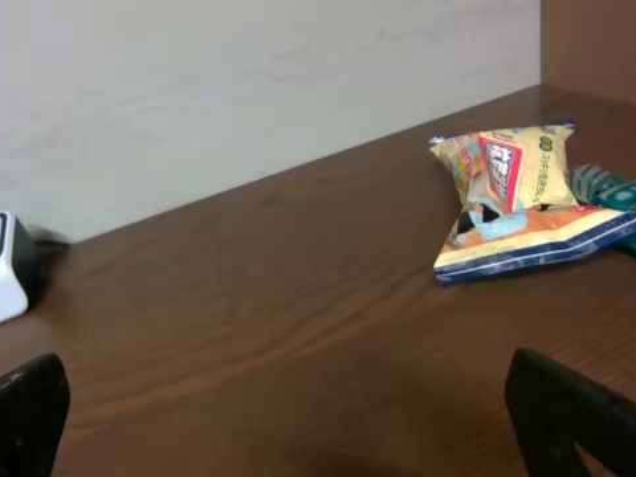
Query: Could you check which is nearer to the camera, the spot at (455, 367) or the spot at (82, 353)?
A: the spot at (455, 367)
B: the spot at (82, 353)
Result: A
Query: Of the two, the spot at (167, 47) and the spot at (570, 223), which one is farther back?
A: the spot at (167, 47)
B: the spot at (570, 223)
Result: A
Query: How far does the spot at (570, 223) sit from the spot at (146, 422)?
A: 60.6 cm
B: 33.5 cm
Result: B
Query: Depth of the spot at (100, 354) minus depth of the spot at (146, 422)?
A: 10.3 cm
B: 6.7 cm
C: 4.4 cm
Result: B
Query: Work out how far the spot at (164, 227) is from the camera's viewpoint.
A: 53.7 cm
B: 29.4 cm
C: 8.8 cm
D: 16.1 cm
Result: A
